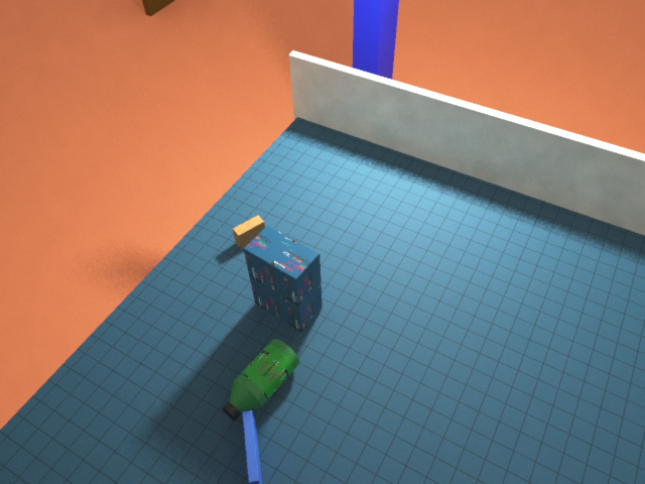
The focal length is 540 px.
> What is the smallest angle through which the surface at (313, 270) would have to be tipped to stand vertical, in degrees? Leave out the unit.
0
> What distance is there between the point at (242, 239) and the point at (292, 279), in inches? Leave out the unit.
10.7
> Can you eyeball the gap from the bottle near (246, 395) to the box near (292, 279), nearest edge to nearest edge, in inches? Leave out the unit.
2.3
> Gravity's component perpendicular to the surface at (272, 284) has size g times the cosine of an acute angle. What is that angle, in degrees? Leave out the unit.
90
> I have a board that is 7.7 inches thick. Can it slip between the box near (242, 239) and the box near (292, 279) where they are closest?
No.
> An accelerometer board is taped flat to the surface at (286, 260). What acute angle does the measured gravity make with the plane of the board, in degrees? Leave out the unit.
90
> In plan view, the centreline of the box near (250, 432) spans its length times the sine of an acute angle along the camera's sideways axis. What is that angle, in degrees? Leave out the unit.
9
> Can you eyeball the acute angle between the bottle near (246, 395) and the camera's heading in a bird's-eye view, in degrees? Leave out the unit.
40
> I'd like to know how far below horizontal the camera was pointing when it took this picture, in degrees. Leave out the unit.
50
